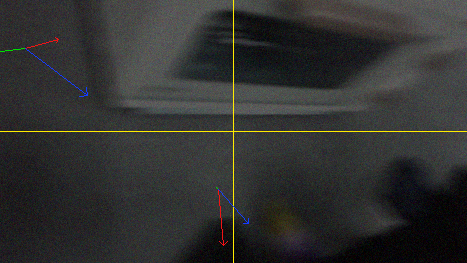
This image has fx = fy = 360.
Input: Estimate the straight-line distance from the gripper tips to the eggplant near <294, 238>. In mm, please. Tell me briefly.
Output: The gap from the gripper tips to the eggplant near <294, 238> is around 226 millimetres.
